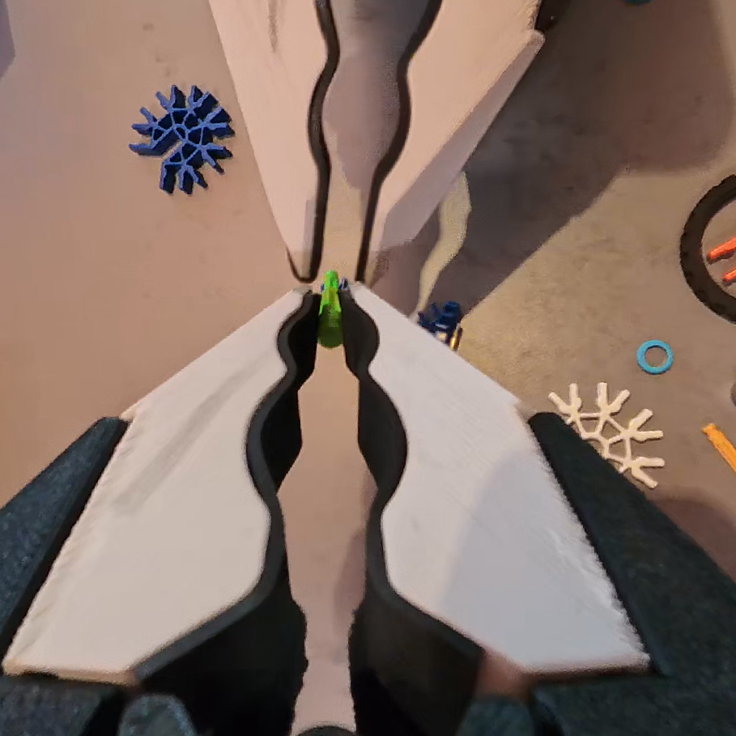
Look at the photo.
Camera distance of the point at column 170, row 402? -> 0.097 metres
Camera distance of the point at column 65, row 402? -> 0.232 metres
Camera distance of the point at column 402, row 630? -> 0.070 metres
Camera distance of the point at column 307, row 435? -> 0.212 metres
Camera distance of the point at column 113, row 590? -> 0.069 metres
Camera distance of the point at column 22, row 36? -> 0.249 metres
